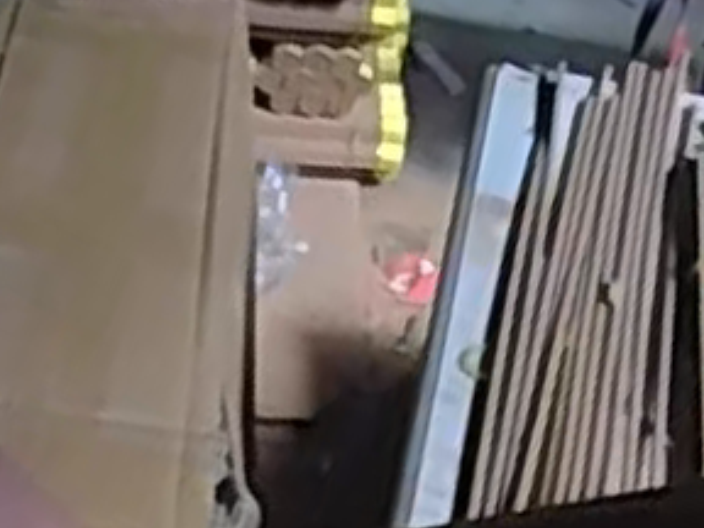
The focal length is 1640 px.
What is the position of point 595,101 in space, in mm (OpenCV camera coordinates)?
(120, -81, 822)

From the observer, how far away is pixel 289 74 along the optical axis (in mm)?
1393

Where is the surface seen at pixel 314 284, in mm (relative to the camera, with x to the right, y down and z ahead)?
(-31, 17, 1323)

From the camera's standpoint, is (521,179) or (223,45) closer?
(521,179)

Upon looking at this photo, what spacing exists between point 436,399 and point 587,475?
6.6 centimetres

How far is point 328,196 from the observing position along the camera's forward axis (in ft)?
4.642

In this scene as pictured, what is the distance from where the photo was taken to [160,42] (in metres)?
0.883

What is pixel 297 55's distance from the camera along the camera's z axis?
4.542 feet

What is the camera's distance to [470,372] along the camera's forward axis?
662 millimetres

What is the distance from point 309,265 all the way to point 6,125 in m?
0.543

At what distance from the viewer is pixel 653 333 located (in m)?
0.682

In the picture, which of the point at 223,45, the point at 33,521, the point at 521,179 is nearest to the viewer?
the point at 33,521

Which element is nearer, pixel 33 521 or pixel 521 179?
pixel 33 521

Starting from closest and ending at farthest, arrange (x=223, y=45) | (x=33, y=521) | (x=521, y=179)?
(x=33, y=521) < (x=521, y=179) < (x=223, y=45)

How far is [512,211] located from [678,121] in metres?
0.116

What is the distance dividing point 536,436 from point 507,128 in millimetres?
211

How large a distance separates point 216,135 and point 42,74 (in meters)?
0.099

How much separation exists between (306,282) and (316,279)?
11mm

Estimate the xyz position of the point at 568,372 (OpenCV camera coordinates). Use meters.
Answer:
(0.085, 0.043, 0.661)

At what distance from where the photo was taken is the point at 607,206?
2.470 feet

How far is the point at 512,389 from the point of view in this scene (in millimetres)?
652

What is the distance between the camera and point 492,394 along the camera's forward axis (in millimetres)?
650
